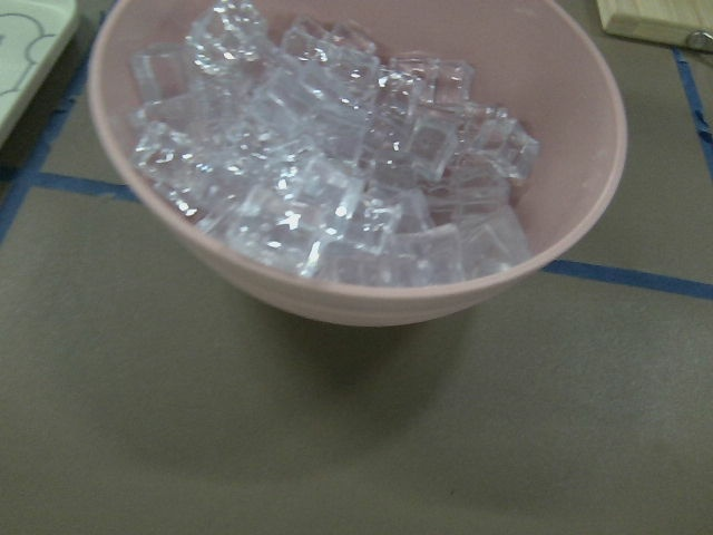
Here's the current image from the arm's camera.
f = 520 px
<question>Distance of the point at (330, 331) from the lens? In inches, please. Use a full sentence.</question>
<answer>The distance from the camera to the point at (330, 331) is 10.3 inches.</answer>
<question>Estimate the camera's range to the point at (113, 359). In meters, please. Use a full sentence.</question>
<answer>The distance between the lens and the point at (113, 359) is 0.245 meters.</answer>
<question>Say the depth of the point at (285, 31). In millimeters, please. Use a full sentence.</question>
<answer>The point at (285, 31) sits 256 millimeters from the camera.</answer>
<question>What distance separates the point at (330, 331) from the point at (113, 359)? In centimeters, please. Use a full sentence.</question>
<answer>The vector from the point at (330, 331) to the point at (113, 359) has a length of 10.4 centimeters.</answer>
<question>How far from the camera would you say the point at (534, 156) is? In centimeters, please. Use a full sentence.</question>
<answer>The z-distance from the camera to the point at (534, 156) is 25.3 centimeters.</answer>
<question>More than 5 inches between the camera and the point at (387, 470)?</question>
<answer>Yes</answer>
